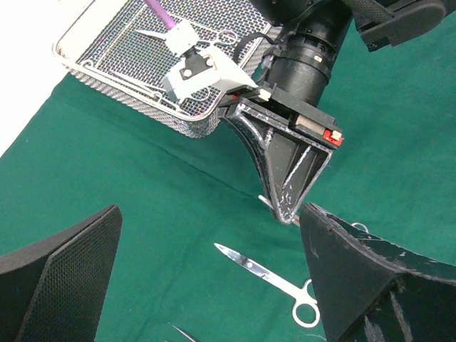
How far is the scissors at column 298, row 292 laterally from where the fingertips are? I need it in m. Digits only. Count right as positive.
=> 0.097
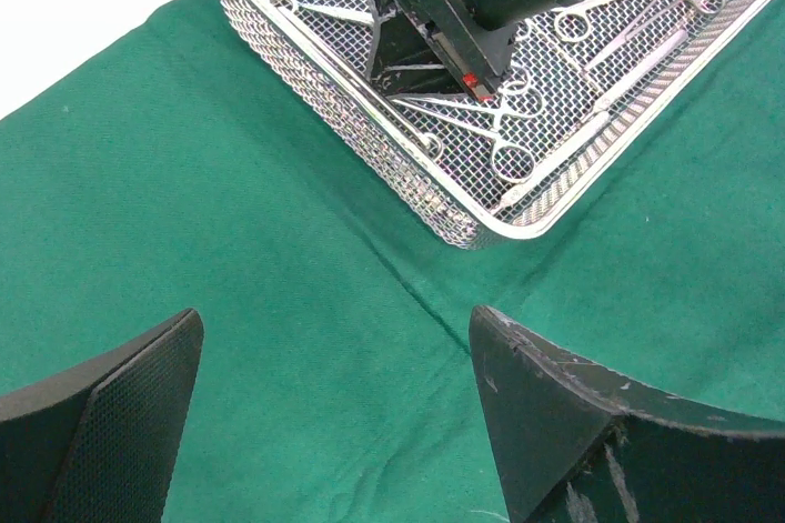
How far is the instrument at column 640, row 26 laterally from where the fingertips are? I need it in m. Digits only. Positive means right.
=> 0.228
